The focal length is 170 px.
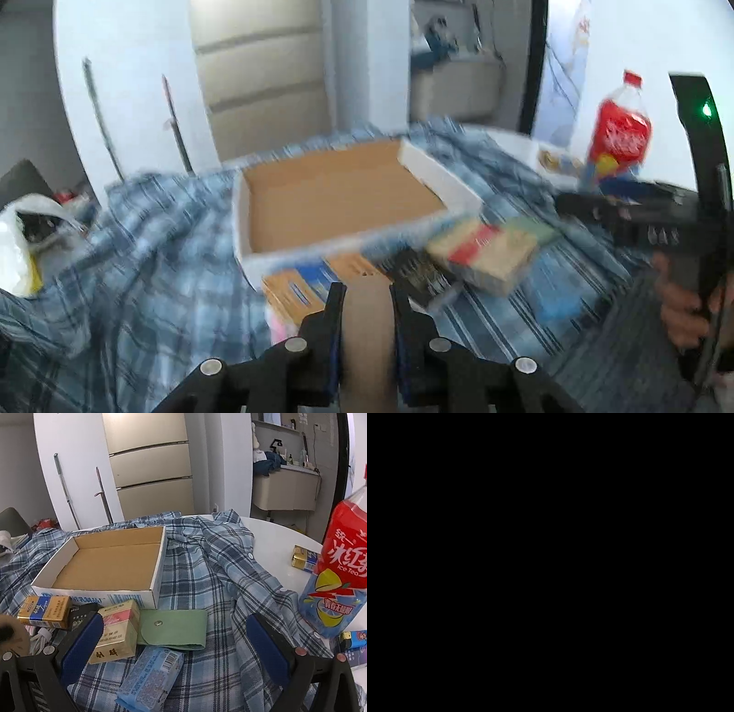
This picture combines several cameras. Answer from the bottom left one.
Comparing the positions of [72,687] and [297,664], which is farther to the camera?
[72,687]

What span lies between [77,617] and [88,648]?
152 mm

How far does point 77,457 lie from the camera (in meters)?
1.200

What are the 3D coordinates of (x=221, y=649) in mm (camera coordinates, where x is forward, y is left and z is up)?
(181, -45, -101)

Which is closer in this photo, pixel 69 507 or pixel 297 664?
pixel 297 664

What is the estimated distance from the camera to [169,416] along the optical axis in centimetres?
78.5

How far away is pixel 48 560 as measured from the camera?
35.4cm

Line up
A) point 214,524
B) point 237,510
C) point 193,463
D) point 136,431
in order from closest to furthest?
point 214,524, point 136,431, point 237,510, point 193,463

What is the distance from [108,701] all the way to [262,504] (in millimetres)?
1548

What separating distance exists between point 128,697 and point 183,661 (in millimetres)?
71

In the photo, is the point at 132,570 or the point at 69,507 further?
the point at 69,507

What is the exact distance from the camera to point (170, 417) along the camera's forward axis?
78.5cm

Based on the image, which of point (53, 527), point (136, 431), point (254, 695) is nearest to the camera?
point (254, 695)

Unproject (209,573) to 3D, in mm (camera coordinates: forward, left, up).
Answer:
(279, -42, -18)

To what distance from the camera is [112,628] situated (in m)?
0.158

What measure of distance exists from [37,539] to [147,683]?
0.548 m

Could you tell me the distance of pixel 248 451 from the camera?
1023 mm

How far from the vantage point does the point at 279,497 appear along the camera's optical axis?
125.3cm

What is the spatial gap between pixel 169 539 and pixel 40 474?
3552mm

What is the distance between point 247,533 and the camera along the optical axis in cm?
33.3

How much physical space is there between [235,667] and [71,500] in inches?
76.11

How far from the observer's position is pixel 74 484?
1353 mm

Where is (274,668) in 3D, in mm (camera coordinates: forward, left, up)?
(66, -46, -52)
